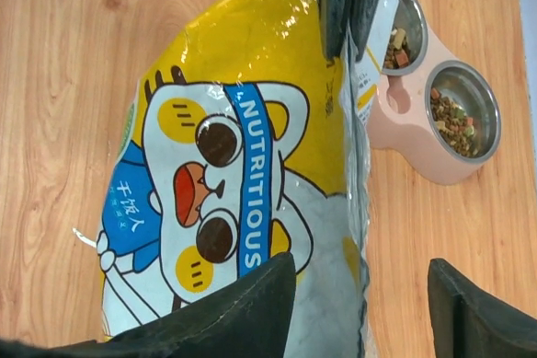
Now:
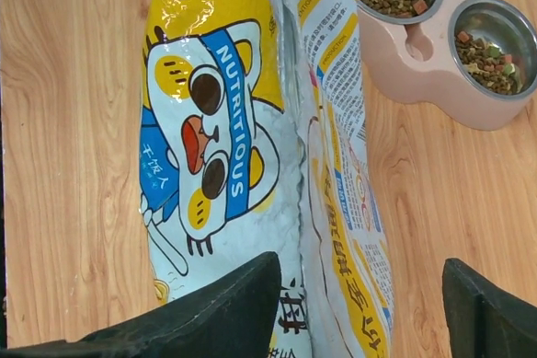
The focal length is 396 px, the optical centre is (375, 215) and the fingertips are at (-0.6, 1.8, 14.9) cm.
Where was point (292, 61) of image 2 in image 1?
[358, 156]
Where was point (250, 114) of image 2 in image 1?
[277, 183]
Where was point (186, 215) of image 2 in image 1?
[172, 272]
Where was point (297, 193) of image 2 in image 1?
[334, 287]
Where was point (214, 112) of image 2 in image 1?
[223, 165]
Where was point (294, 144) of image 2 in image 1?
[340, 236]
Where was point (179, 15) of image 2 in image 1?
[204, 60]
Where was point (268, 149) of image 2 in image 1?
[297, 227]
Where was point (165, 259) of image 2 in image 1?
[128, 315]
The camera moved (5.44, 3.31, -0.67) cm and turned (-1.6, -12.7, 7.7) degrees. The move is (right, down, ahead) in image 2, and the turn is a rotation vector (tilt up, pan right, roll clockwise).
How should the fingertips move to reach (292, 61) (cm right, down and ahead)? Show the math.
In image 1: (358, 156)
Lens distortion: small
Without the rotation = (358, 156) rotated by (1.6, 12.7, -7.7) degrees = (438, 141)
Shift in x = 438 − 292 = 146 px
Pixels from centre = 438 − 375 = 63 px
Depth = (focal length × move right − pixels from centre × move ahead) / shift = (396 × 5.44 − 63 × (-0.67)) / 146 = (2154.24 − (-42.21)) / 146 = 2196.45 / 146 = 15.0 cm
Right of the camera = (x − centre x) × depth / focal length = (292 − 375) × 15.0 / 396 = -3.1 cm
Down from the camera = (y − centre y) × depth / focal length = (61 − 215) × 15.0 / 396 = -5.8 cm
From the fingertips = (right, down, depth) − fingertips = (-3.1, -5.8, 15.0) − (-0.6, 1.8, 14.9) = (-2.5, -7.6, 0.1) cm
Would the fingertips close on that exact spot? no
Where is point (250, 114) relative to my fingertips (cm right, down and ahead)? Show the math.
In image 1: (277, 183)
Lens distortion: small
Without the rotation = (277, 183) rotated by (1.6, 12.7, -7.7) degrees = (362, 180)
Shift in x = 362 − 250 = 112 px
Pixels from centre = 362 − 375 = -13 px
Depth = (focal length × move right − pixels from centre × move ahead) / shift = (396 × 5.44 − (-13) × (-0.67)) / 112 = (2154.24 − 8.71) / 112 = 2145.53 / 112 = 19.2 cm
Right of the camera = (x − centre x) × depth / focal length = (250 − 375) × 19.2 / 396 = -6.1 cm
Down from the camera = (y − centre y) × depth / focal length = (114 − 215) × 19.2 / 396 = -4.9 cm
From the fingertips = (right, down, depth) − fingertips = (-6.1, -4.9, 19.2) − (-0.6, 1.8, 14.9) = (-5.5, -6.7, 4.3) cm
Would the fingertips close on that exact spot? no
